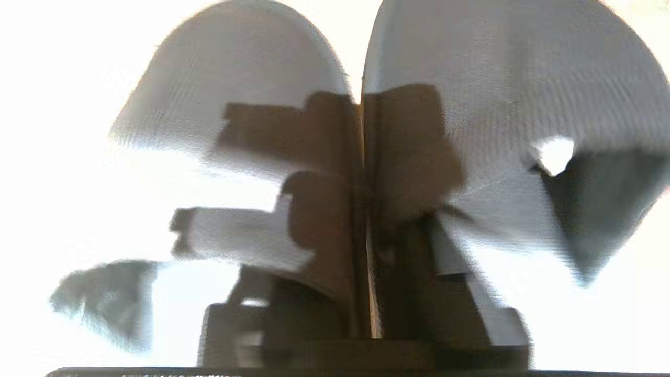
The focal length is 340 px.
<question>distance between the spot at (80, 205) and the spot at (136, 22) (millimetres)? Answer in a sentence.</question>
<answer>They're about 98 millimeters apart.</answer>
<question>Depth to the spot at (113, 207), please. Give it in millimetres. Tell me briefly.</question>
<answer>Maybe 172 millimeters.</answer>
<question>how far away is the spot at (98, 132) from the camera in this shot
Give it in millimetres. Tell me briefly.</question>
<answer>171 millimeters from the camera.</answer>
<question>For this image, determine the depth of the spot at (80, 205). Give it in millimetres. Tell me briefly.</question>
<answer>173 millimeters from the camera.</answer>
